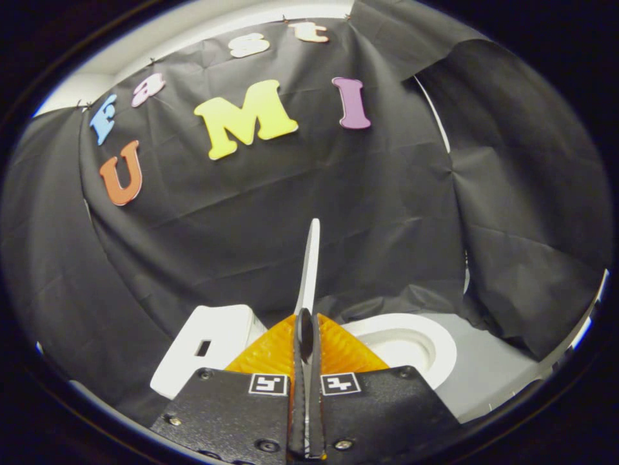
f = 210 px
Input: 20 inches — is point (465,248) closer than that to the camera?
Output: nope
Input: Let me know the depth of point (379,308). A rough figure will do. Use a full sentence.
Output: Along the camera's viewing axis, point (379,308) is 44 inches out.
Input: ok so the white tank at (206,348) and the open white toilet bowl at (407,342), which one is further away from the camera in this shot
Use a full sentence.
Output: Seen from the camera, of the white tank at (206,348) and the open white toilet bowl at (407,342) the further one is the open white toilet bowl.
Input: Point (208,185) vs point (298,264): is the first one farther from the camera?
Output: nope
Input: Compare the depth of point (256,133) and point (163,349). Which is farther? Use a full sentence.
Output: In terms of distance to the camera, between point (256,133) and point (163,349) the larger belongs to point (163,349).
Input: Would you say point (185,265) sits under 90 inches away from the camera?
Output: yep
